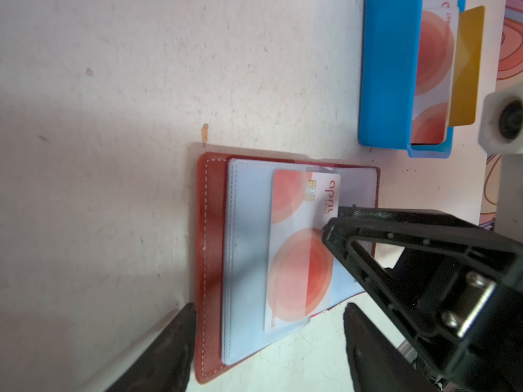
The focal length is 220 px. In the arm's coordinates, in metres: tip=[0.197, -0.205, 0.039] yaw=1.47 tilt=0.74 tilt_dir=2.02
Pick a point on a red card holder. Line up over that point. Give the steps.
Red card holder: at (213, 238)
Spot straight below the gripper: (243, 298)
Gap right in the picture ≈ -0.013 m
Gap up in the picture ≈ 0.031 m
Picture right, in the arm's axes = (cos(yaw), sin(yaw)) = (cos(1.47), sin(1.47)) = (0.101, 0.995)
Picture up, in the arm's axes = (-sin(yaw), cos(yaw)) = (-0.995, 0.101)
Move = gap right * picture right + gap up * picture up = -0.013 * (0.101, 0.995) + 0.031 * (-0.995, 0.101) = (-0.032, -0.010) m
New position = tip + move = (0.197, -0.205) + (-0.032, -0.010) = (0.165, -0.215) m
Distance to move = sqrt((-0.032)^2 + (-0.010)^2) = 0.034 m
Lined up already (within 0.02 m)? 0.034 >= 0.02, so no
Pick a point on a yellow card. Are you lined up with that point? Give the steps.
Yellow card: at (466, 67)
Spot straight below the gripper: (243, 298)
Gap right in the picture ≈ 0.187 m
Gap up in the picture ≈ 0.138 m
Picture right, in the arm's axes = (cos(yaw), sin(yaw)) = (cos(1.47), sin(1.47)) = (0.101, 0.995)
Picture up, in the arm's axes = (-sin(yaw), cos(yaw)) = (-0.995, 0.101)
Move = gap right * picture right + gap up * picture up = 0.187 * (0.101, 0.995) + 0.138 * (-0.995, 0.101) = (-0.118, 0.200) m
New position = tip + move = (0.197, -0.205) + (-0.118, 0.200) = (0.079, -0.005) m
Distance to move = sqrt((-0.118)^2 + 0.200^2) = 0.232 m
Lined up (within 0.02 m)? 0.232 >= 0.02, so no
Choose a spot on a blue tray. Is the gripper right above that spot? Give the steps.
Blue tray: at (385, 85)
Spot straight below the gripper: (243, 298)
Gap right in the picture ≈ 0.104 m
Gap up in the picture ≈ 0.114 m
Picture right, in the arm's axes = (cos(yaw), sin(yaw)) = (cos(1.47), sin(1.47)) = (0.101, 0.995)
Picture up, in the arm's axes = (-sin(yaw), cos(yaw)) = (-0.995, 0.101)
Move = gap right * picture right + gap up * picture up = 0.104 * (0.101, 0.995) + 0.114 * (-0.995, 0.101) = (-0.103, 0.115) m
New position = tip + move = (0.197, -0.205) + (-0.103, 0.115) = (0.094, -0.090) m
Distance to move = sqrt((-0.103)^2 + 0.115^2) = 0.154 m
Lined up (within 0.02 m)? 0.154 >= 0.02, so no
